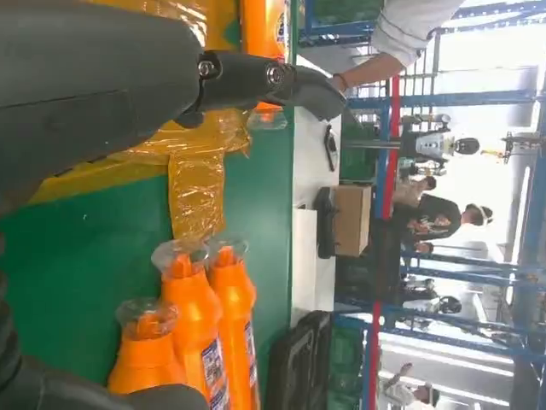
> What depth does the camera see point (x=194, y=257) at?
About 405 mm
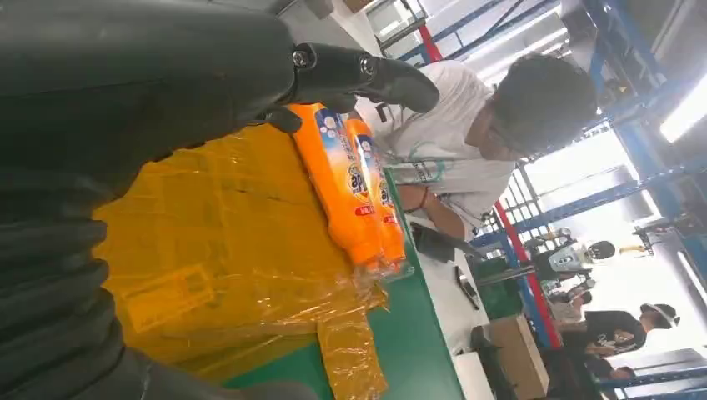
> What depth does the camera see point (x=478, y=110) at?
About 945 mm
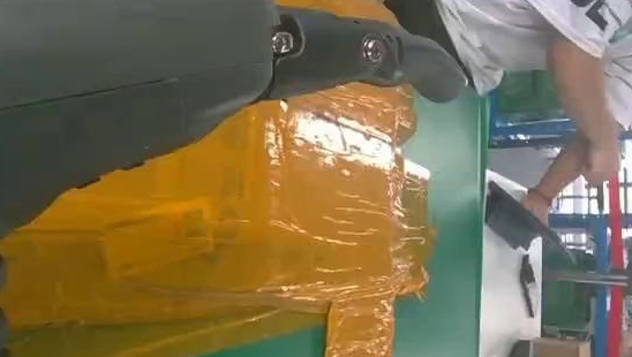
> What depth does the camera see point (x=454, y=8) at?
About 859 mm
